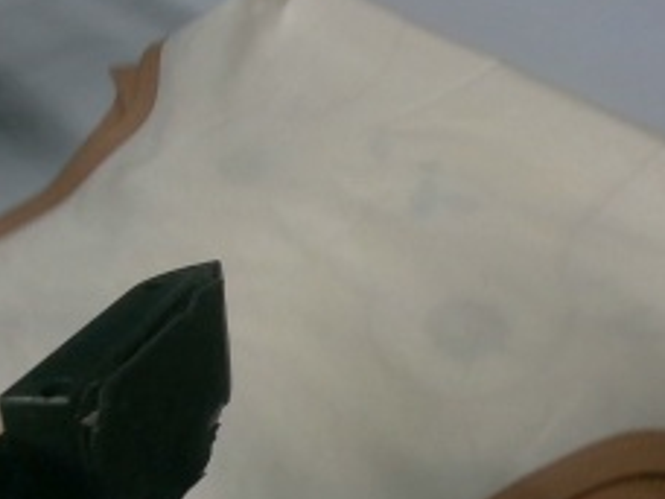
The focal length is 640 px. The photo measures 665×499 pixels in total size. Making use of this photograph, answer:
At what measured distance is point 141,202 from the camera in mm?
248

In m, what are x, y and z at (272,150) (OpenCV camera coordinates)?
(-0.022, -0.038, 0.252)

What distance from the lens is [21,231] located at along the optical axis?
0.253m

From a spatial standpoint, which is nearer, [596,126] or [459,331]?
[459,331]

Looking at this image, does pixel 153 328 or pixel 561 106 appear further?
pixel 561 106

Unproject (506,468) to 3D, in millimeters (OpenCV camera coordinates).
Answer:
(43, 54, 150)

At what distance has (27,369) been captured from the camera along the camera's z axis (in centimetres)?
20.9

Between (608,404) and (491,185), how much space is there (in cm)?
8.7

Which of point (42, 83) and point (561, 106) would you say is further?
point (42, 83)

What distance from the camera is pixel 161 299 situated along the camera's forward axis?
7.8 cm

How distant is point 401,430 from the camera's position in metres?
0.164

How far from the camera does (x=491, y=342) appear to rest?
6.84 inches

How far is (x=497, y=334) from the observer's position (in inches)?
6.90

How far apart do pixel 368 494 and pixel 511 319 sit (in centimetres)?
6.3

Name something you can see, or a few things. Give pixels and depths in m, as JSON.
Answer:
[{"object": "garment", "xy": [436, 249], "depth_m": 0.200}]

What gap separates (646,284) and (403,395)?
0.253 feet

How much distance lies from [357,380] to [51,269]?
123 millimetres

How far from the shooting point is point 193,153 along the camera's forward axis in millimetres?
262
